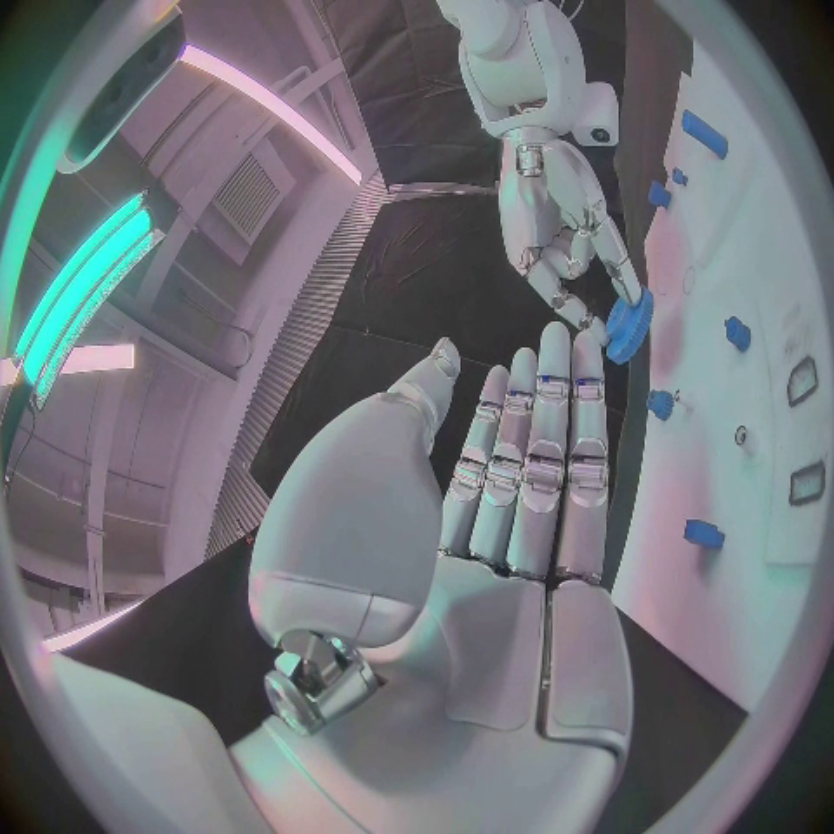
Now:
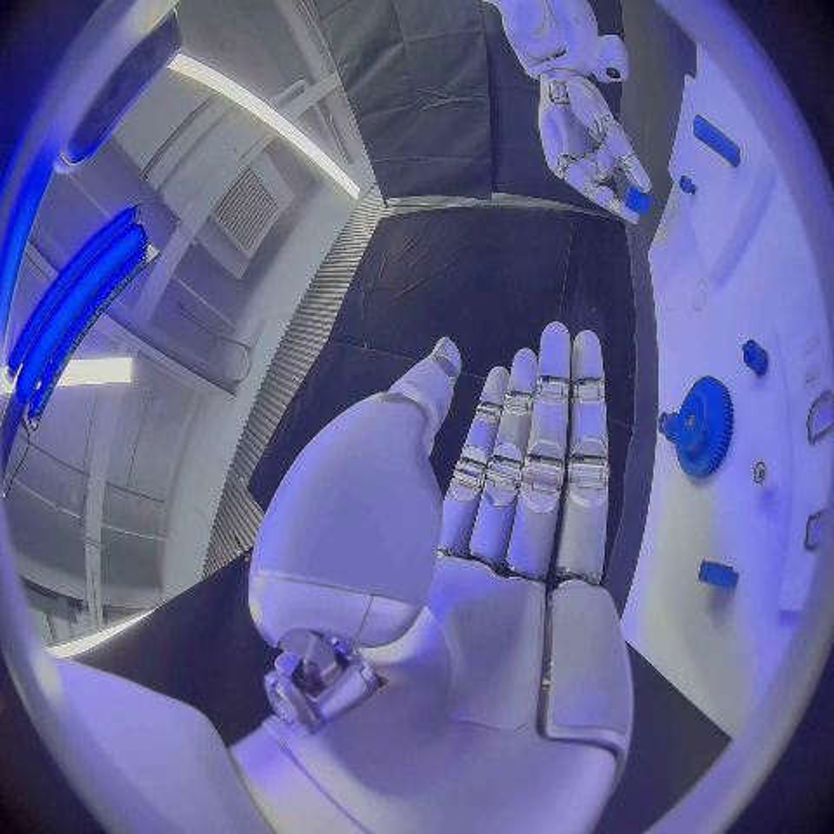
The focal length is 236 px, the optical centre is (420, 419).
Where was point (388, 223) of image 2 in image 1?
[390, 209]
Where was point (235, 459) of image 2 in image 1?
[237, 444]
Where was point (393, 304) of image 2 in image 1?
[395, 290]
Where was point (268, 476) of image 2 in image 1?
[270, 460]
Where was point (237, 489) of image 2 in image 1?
[238, 473]
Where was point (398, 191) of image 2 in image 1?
[401, 178]
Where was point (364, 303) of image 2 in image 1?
[365, 288]
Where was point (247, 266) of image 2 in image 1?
[248, 252]
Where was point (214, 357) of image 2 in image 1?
[216, 342]
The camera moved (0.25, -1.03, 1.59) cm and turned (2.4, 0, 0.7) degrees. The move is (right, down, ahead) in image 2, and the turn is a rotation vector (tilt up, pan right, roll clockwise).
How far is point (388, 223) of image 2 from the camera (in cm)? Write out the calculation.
In image 1: (390, 209)
Lens distortion: too large to triangulate
Depth by eye ≈ 130.1 cm
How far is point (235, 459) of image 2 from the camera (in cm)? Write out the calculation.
In image 1: (237, 444)
Lens distortion: too large to triangulate
Depth by eye ≈ 124.0 cm
